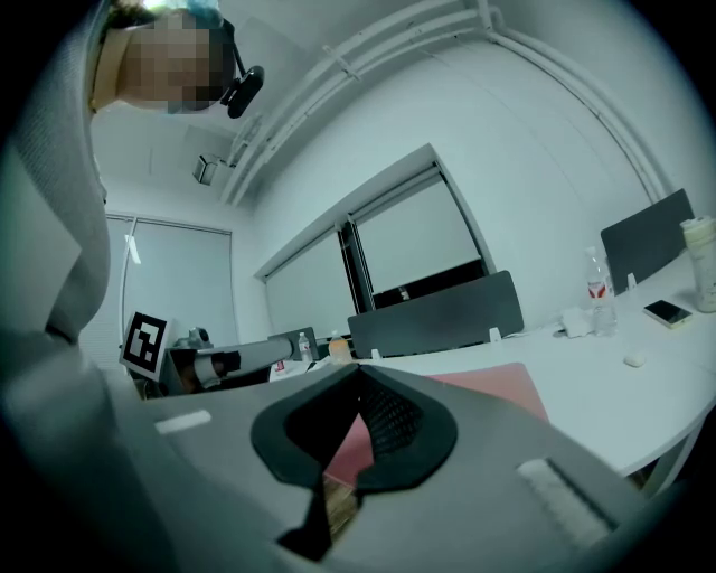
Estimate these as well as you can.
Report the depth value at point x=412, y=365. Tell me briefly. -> 0.61m.
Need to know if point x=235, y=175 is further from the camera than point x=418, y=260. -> yes
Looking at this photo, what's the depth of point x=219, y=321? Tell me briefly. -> Somewhere near 1.40m.
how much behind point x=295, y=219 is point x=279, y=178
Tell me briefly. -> Point x=279, y=178 sits 0.31m further back.
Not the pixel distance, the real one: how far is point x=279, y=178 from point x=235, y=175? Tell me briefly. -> Approximately 0.50m.
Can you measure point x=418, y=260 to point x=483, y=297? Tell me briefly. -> I get 0.47m.
